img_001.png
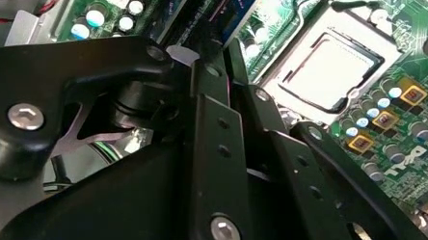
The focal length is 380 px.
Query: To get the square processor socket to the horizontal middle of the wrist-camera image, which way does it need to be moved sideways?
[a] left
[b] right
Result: a
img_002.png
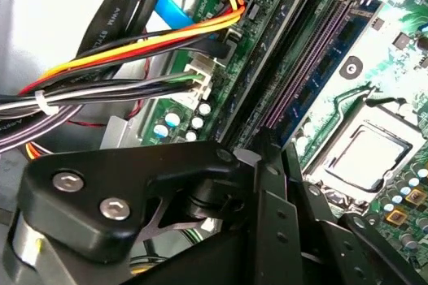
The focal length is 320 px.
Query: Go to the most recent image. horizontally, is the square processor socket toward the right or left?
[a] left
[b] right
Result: b
